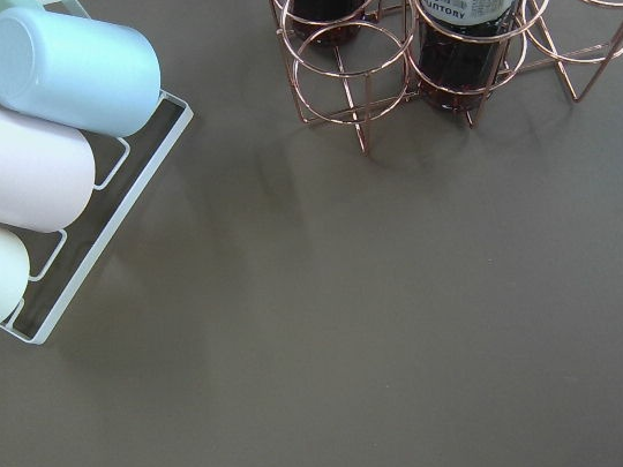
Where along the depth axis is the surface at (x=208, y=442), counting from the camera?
around 38.6 centimeters
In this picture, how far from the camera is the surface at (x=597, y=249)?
around 39.5 centimeters
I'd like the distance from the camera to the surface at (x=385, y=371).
around 38.6 centimeters
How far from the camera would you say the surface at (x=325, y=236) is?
around 42.2 centimeters
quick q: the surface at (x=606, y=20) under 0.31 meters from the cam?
no
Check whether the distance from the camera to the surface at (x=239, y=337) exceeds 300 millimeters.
yes
